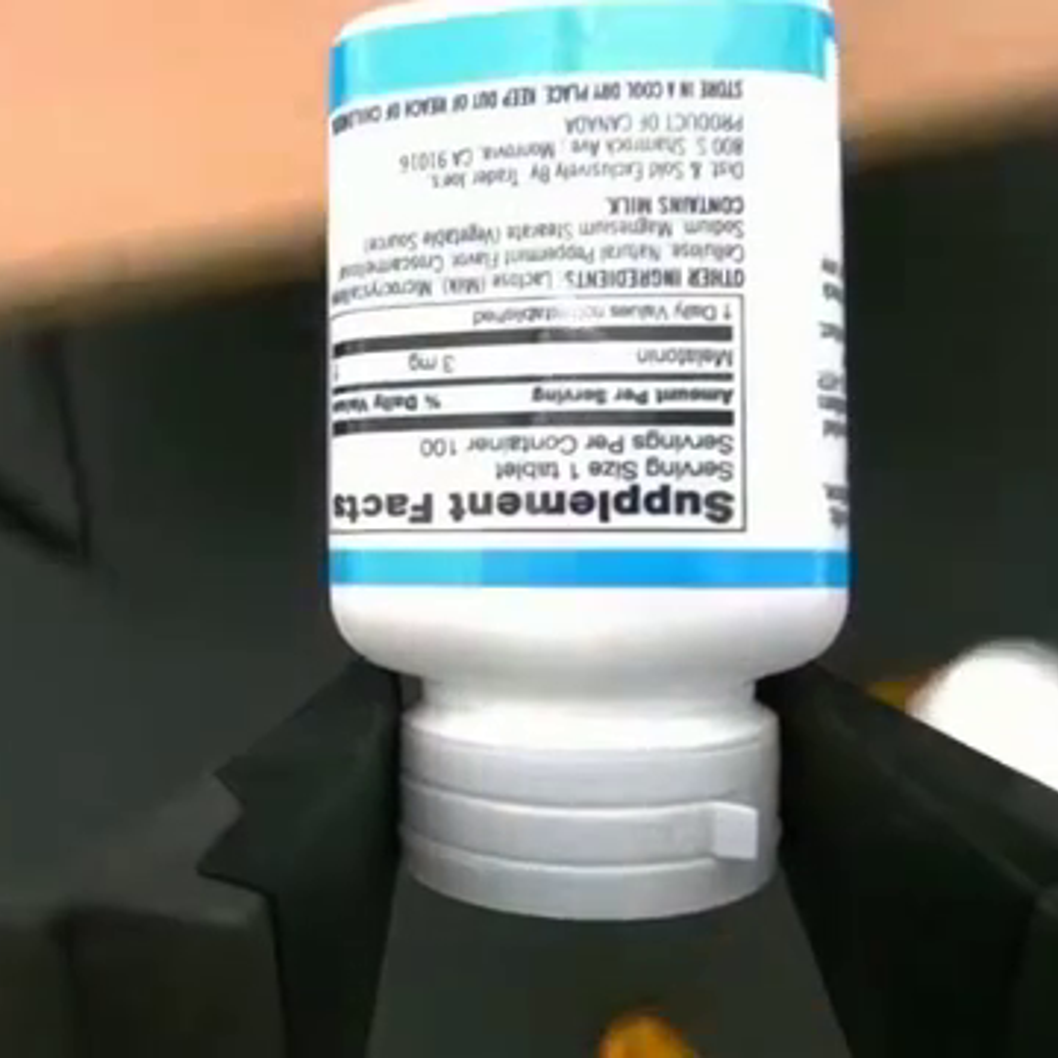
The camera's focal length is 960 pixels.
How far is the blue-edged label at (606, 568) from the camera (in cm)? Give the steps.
Real span ≈ 4.7 cm
Endpoints: (330, 568), (847, 568)
Span in pixels = 847 - 330 = 517 px
Distance = focal length × real span / span in pixels = 960 × 4.7 / 517 = 8.7 cm
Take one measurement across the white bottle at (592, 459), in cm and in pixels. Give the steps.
Real span ≈ 4.7 cm
Endpoints: (330, 459), (844, 459)
Span in pixels = 844 - 330 = 514 px
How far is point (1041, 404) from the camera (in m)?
0.327
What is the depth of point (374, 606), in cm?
8.6
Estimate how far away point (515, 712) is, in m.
0.085
